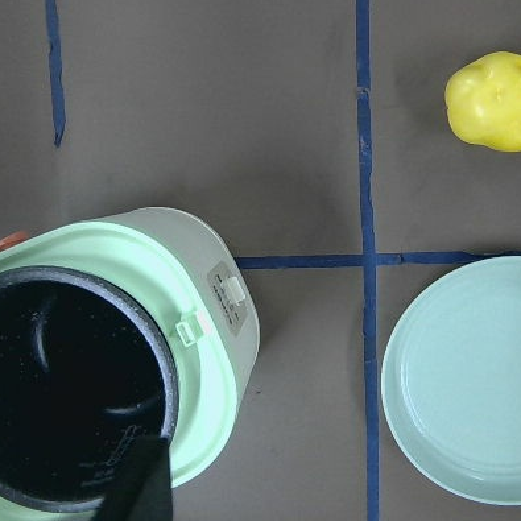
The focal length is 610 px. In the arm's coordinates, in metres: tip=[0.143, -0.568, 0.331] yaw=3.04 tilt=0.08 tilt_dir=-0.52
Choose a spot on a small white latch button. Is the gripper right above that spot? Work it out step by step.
Small white latch button: at (234, 289)
Going straight down, the gripper lands at: (353, 270)
Error right in the picture ≈ -0.082 m
Error up in the picture ≈ 0.000 m
Picture right, in the arm's axes = (cos(yaw), sin(yaw)) = (cos(3.04), sin(3.04)) = (-0.995, 0.101)
Picture up, in the arm's axes = (-sin(yaw), cos(yaw)) = (-0.101, -0.995)
Move = error right × picture right + error up × picture up = -0.082 × (-0.995, 0.101) + 0.000 × (-0.101, -0.995) = (0.082, -0.008) m
Target = tip + move = (0.143, -0.568) + (0.082, -0.008) = (0.225, -0.576) m
Distance to move = √(0.082² + (-0.008)²) = 0.082 m
Lined up (within 0.02 m)? 0.082 ≥ 0.02, so no
